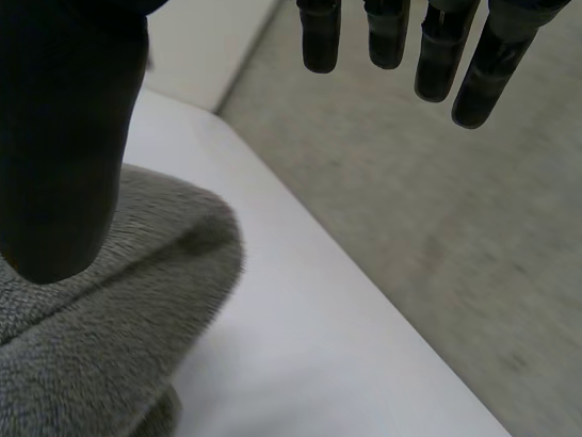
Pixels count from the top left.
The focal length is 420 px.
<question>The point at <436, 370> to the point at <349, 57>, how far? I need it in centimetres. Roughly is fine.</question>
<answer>54 cm.</answer>
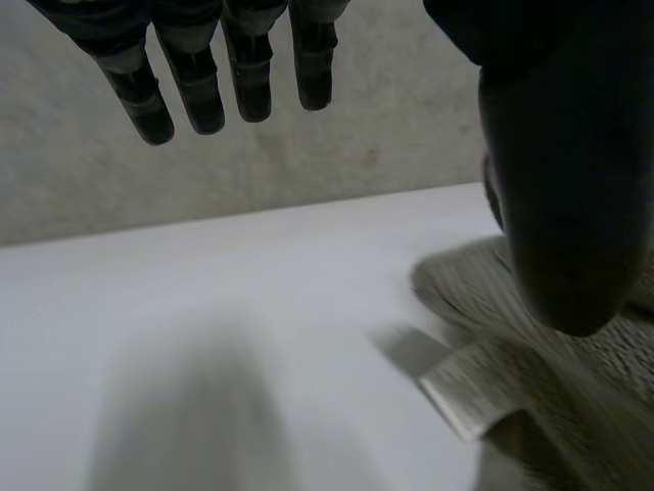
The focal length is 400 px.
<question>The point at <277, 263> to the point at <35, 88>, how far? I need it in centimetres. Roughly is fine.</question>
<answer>38 cm.</answer>
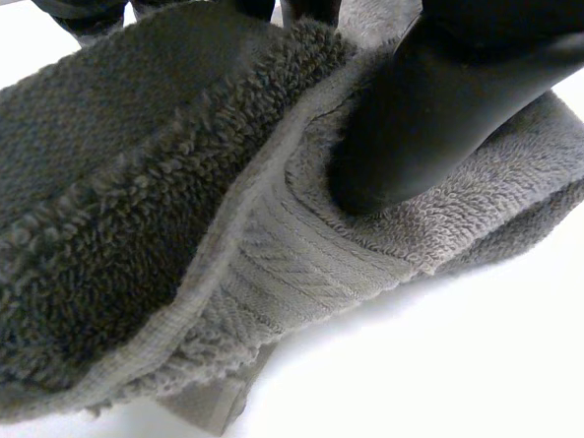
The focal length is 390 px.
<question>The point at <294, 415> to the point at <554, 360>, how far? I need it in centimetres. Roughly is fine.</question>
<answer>15 cm.</answer>
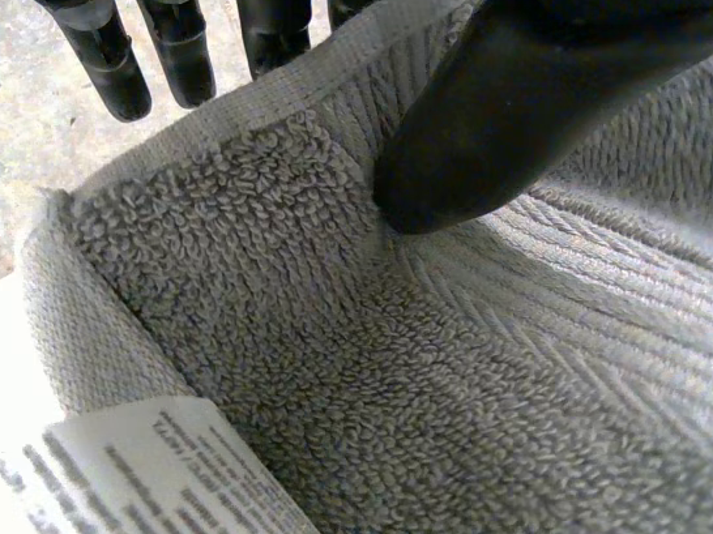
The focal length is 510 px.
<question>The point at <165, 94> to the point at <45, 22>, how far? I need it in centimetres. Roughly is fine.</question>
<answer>12 cm.</answer>
